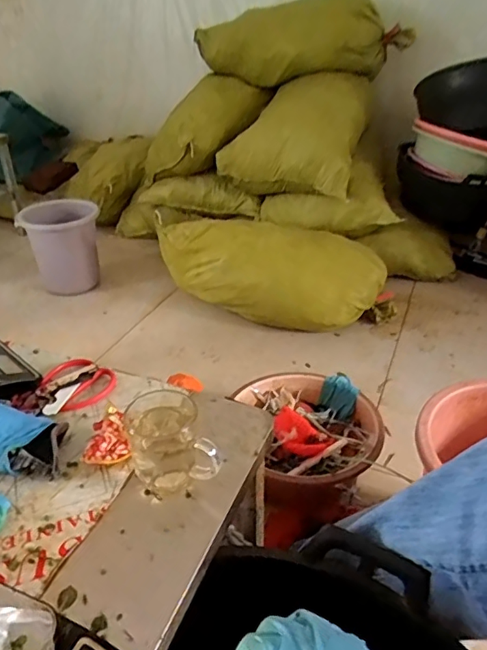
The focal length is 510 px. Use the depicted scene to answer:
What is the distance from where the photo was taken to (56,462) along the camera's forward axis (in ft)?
1.832

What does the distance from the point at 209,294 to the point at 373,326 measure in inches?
20.95

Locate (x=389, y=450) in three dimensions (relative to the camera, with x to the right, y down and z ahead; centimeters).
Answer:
(34.8, 30.0, 122.9)

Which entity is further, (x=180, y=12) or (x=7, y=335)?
(x=180, y=12)

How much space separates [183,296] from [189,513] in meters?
1.209

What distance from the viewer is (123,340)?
156.5 centimetres

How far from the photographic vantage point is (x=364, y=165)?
5.872 feet

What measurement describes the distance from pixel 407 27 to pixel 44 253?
1.493m

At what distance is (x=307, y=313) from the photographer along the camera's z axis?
1533mm

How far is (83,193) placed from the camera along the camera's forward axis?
6.964 ft

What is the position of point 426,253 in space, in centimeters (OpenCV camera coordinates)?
(66.3, -25.9, 186.5)

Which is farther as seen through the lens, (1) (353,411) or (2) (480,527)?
(1) (353,411)

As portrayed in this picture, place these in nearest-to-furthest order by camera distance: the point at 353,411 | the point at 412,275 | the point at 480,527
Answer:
the point at 480,527, the point at 353,411, the point at 412,275

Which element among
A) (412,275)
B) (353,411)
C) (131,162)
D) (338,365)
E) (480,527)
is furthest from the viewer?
(131,162)

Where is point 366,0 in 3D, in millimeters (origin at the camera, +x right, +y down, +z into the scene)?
(416, -1099, 1742)

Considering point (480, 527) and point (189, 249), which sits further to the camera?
point (189, 249)

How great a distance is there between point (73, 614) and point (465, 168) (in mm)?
1941

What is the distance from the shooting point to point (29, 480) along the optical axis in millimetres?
556

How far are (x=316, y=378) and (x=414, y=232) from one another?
34.17 inches

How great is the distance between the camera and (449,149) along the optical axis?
183.5cm

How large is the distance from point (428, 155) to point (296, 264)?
817 millimetres

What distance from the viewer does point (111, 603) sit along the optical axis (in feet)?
1.462

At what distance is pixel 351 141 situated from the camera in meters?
1.677
